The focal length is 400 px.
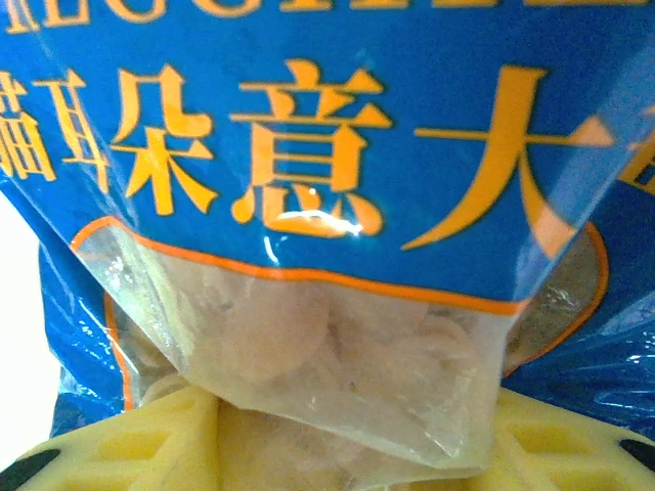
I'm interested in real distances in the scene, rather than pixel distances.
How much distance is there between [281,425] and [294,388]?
1.4 centimetres

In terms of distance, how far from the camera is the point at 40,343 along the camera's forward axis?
0.116 m

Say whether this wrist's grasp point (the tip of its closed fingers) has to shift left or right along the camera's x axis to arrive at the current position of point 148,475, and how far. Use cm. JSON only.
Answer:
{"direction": "left", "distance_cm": 2.6}

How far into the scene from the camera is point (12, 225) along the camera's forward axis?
110 millimetres

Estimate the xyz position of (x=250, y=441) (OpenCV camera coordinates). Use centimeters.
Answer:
(-1.4, 3.4, 6.9)

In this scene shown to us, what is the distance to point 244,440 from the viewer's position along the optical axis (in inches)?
2.69

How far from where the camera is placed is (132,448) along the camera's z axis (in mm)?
63

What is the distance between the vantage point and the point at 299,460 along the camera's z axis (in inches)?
2.42

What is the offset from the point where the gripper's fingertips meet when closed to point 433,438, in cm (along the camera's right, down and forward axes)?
(1.3, -0.9, -3.6)

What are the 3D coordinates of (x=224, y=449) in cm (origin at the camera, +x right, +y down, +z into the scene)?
(-1.8, 3.4, 6.6)

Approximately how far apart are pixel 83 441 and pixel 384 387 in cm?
4.8

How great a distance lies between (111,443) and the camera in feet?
0.202

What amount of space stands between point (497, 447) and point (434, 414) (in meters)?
0.013

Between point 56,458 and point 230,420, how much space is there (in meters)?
0.026

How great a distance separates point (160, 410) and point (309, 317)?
3.4 cm

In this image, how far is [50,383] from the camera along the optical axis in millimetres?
118

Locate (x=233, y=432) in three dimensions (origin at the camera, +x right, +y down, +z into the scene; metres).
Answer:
(-0.017, 0.033, 0.069)

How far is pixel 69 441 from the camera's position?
0.062 m

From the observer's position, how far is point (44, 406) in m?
0.119

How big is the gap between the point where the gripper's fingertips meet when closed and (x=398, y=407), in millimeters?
40
